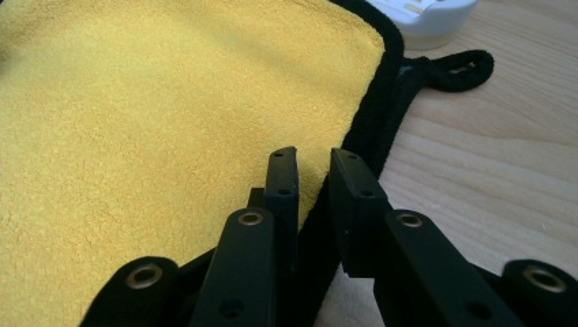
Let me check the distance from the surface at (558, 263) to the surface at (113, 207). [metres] 0.157
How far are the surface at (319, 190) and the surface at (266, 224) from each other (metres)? 0.036
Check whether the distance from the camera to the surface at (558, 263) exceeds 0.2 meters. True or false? False.
